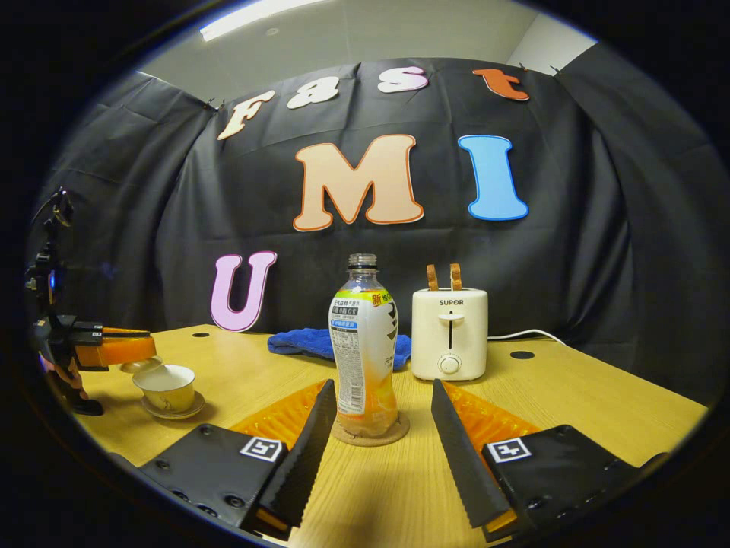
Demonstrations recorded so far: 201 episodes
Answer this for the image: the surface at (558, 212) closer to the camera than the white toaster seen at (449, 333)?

no

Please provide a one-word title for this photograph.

Robotics

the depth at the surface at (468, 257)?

I'd say 0.568 meters.

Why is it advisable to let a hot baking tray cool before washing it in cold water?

A sudden change in temperature can cause the tray to warp.

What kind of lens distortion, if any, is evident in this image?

Circular fisheye distortion

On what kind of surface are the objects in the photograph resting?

A light wooden table

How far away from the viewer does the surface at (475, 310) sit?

0.327 meters.

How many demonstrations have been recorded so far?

201 episodes

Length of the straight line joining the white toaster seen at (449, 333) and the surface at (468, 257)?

Looks like 0.305 meters.

